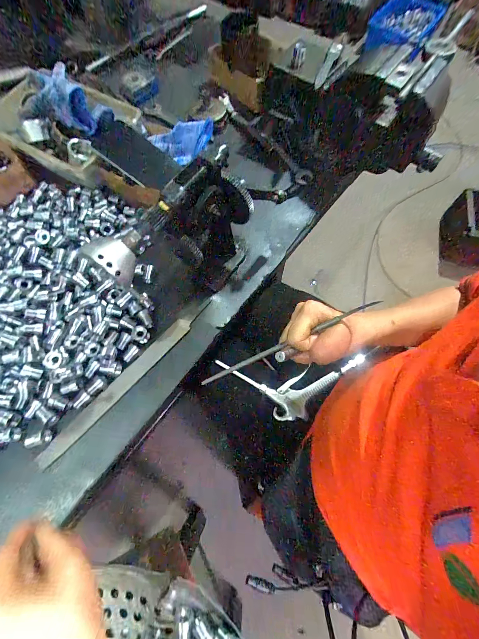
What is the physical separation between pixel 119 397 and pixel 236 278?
0.245 m

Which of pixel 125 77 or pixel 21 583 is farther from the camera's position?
pixel 125 77

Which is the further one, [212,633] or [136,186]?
[136,186]

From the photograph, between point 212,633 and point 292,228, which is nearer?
point 212,633

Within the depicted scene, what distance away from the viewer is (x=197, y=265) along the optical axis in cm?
44.8

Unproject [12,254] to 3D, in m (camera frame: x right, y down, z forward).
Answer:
(-0.352, -0.101, 0.434)

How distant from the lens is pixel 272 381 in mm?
452

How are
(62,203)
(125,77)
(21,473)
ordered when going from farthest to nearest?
(125,77) → (62,203) → (21,473)

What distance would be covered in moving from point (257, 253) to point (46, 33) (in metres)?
0.716

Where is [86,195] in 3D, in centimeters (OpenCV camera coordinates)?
(-27.8, -22.4, 50.7)

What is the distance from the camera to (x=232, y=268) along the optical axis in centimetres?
45.5

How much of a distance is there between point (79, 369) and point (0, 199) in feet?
1.199

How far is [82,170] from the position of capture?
18.94 inches

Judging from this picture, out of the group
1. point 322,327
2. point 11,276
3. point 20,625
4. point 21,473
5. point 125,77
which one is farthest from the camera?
point 125,77

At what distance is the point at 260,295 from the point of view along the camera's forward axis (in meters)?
0.453

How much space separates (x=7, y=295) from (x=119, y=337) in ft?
0.663

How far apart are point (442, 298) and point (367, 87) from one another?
31.3 cm

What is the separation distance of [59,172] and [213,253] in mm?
321

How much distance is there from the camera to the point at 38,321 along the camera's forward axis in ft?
1.303

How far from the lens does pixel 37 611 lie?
0.191 metres

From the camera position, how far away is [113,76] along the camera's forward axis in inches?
25.07

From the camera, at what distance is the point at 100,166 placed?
1.540 ft

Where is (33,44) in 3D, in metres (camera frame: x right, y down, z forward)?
(-0.488, -0.652, 0.662)
